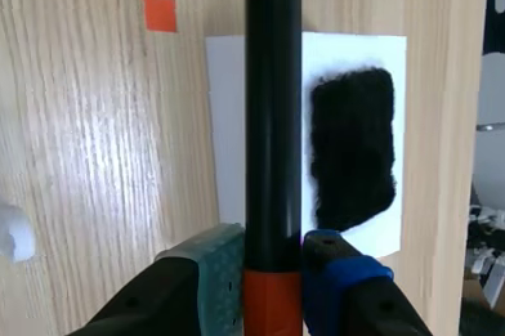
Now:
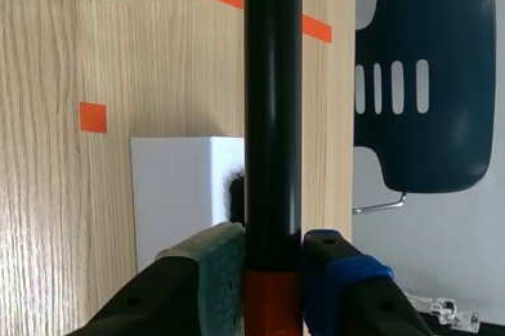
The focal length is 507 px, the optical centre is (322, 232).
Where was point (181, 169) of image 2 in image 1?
hidden
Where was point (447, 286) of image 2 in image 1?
out of view
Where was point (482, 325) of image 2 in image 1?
out of view
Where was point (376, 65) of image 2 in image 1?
out of view
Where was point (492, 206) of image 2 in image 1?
out of view
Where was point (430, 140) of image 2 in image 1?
out of view
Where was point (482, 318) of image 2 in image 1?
out of view
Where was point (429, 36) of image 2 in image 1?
out of view
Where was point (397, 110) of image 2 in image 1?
out of view
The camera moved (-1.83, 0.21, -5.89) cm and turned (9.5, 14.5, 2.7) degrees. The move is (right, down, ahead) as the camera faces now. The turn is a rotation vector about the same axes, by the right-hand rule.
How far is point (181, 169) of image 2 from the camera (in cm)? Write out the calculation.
Same point in image 1: hidden, so can't triangulate
Estimated depth ≈ 33.7 cm
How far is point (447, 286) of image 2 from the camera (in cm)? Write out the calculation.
Same point in image 1: out of view, so can't triangulate
Estimated depth ≈ 203.0 cm
